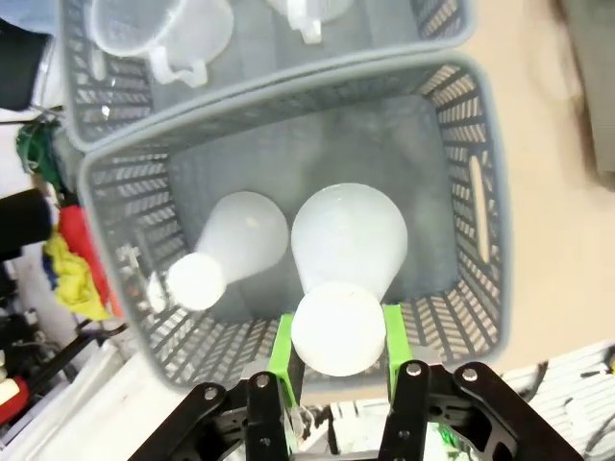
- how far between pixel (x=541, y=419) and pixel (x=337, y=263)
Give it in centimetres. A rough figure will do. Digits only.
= 11
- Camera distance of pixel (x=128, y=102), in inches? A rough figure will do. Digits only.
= 12
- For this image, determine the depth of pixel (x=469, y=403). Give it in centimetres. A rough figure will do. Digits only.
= 9
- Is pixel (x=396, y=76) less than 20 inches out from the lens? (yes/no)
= Yes
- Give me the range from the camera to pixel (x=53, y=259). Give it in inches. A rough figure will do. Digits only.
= 49
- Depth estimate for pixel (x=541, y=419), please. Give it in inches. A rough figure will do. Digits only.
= 3
